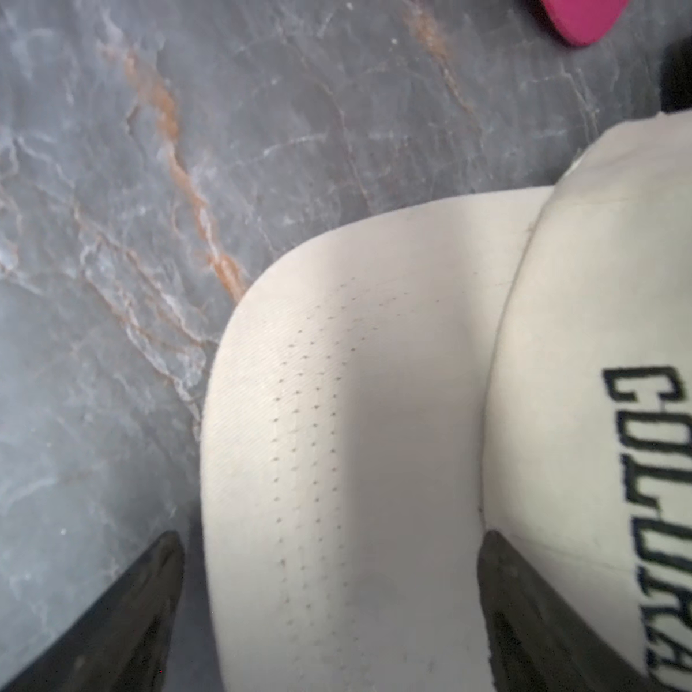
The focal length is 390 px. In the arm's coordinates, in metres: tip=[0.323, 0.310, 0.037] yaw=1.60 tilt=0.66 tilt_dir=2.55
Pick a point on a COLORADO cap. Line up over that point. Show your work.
COLORADO cap: pixel (669, 360)
Where the gripper would land: (308, 535)
Error right in the picture: about 0.068 m
Error up in the picture: about 0.046 m
Picture right, in the arm's axes = (cos(yaw), sin(yaw)) = (cos(1.60), sin(1.60)) = (-0.029, 1.000)
Picture up, in the arm's axes = (-sin(yaw), cos(yaw)) = (-1.000, -0.029)
Move = error right * picture right + error up * picture up = 0.068 * (-0.029, 1.000) + 0.046 * (-1.000, -0.029) = (-0.048, 0.067) m
Target = tip + move = (0.323, 0.310) + (-0.048, 0.067) = (0.275, 0.377) m
Distance to move = sqrt((-0.048)^2 + 0.067^2) = 0.082 m
Already lined up (within 0.02 m)? 0.082 >= 0.02, so no
